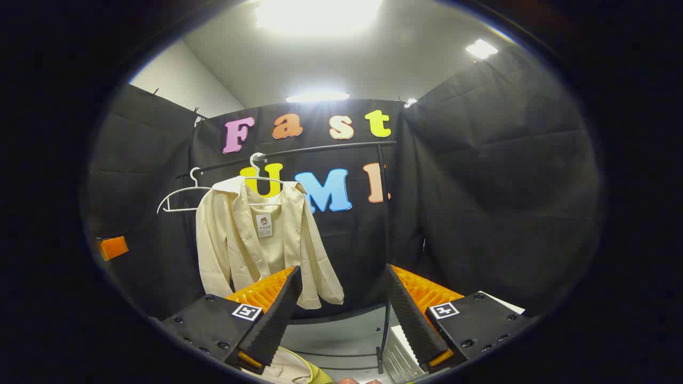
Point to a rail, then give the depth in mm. (319, 147), 518 mm
